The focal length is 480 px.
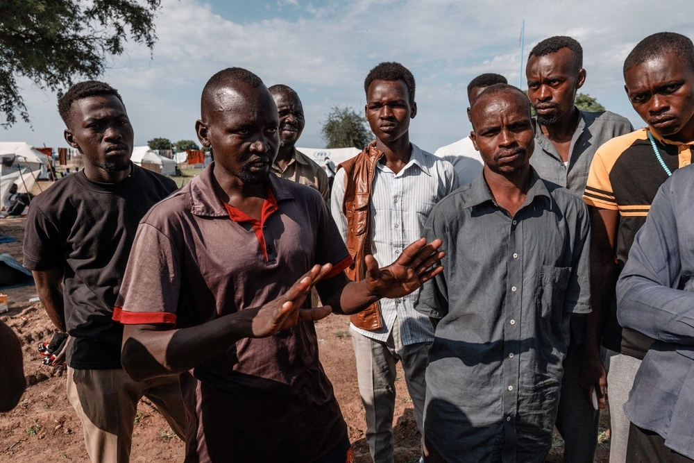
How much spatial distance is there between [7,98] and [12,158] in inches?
346

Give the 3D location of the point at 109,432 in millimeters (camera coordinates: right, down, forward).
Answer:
(-1400, 1185, 2848)

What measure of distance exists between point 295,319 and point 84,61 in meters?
15.2

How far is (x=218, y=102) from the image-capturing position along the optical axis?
6.33 ft

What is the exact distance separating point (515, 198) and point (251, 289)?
52.6 inches

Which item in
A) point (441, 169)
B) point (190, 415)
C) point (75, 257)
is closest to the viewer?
point (190, 415)

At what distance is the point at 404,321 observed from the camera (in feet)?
10.3

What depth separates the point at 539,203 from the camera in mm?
2289

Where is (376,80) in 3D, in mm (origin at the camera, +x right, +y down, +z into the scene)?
(207, -1061, 3391)

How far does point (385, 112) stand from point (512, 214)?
1330 mm

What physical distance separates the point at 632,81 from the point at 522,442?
1795mm

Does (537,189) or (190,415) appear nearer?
(190,415)

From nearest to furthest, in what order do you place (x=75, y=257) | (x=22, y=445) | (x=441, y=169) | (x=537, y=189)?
(x=537, y=189) → (x=75, y=257) → (x=441, y=169) → (x=22, y=445)

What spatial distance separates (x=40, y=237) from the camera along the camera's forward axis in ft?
9.07

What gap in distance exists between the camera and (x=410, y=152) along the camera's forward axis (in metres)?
3.44

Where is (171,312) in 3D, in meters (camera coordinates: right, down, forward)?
(-0.63, 0.29, 1.72)

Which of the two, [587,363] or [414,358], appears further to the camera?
[414,358]

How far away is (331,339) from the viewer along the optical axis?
237 inches

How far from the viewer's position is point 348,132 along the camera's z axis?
3684cm

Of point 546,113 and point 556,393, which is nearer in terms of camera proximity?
point 556,393

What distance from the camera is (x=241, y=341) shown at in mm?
1846

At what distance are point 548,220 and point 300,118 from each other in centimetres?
274

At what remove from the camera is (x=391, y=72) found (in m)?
3.38
